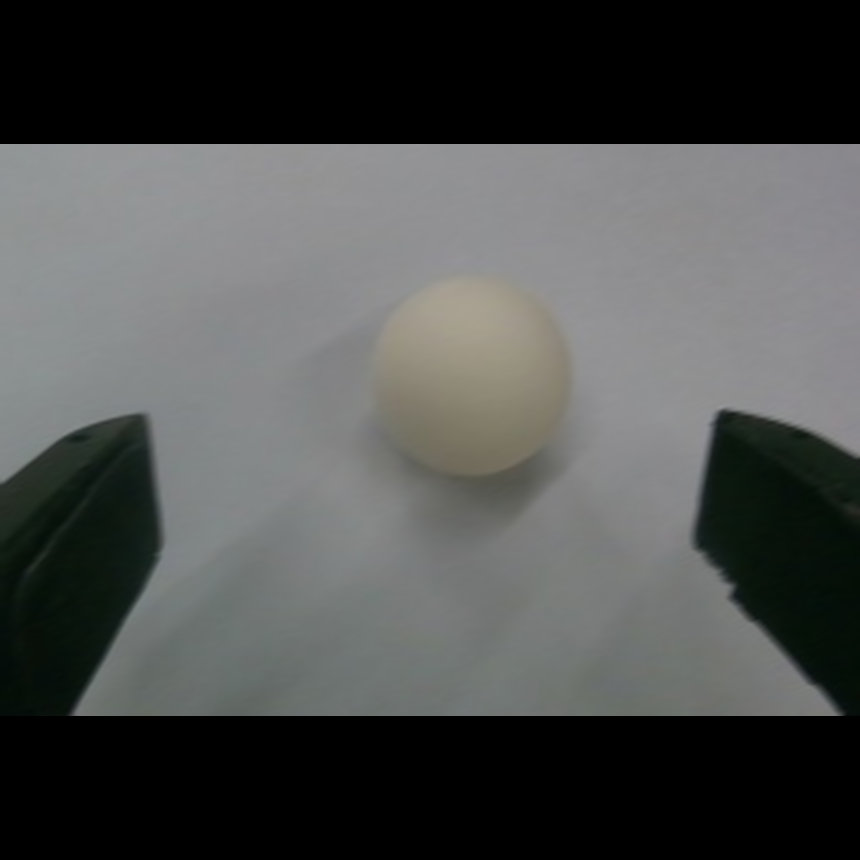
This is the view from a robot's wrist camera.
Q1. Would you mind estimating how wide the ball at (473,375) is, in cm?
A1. 4

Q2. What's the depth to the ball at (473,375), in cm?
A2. 11

